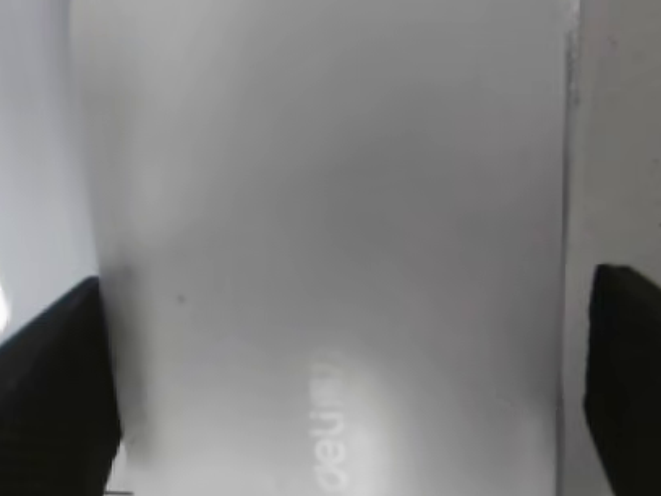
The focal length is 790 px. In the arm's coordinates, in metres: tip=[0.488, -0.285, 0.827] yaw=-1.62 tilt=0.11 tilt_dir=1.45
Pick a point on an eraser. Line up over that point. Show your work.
Eraser: pixel (328, 237)
Spot straight below the gripper: (354, 323)
Error right in the image ≈ -0.003 m
Error up in the image ≈ 0.020 m
Image right, in the arm's axes = (cos(yaw), sin(yaw)) = (cos(-1.62), sin(-1.62)) = (-0.049, -0.999)
Image up, in the arm's axes = (-sin(yaw), cos(yaw)) = (0.999, -0.049)
Move = error right * image right + error up * image up = -0.003 * (-0.049, -0.999) + 0.020 * (0.999, -0.049) = (0.020, 0.002) m
Goal = tip + move = (0.488, -0.285) + (0.020, 0.002) = (0.508, -0.283) m
Length of the move = sqrt(0.020^2 + 0.002^2) = 0.02010 m
Already lined up (within 0.02 m)? 0.02010 >= 0.02, so no
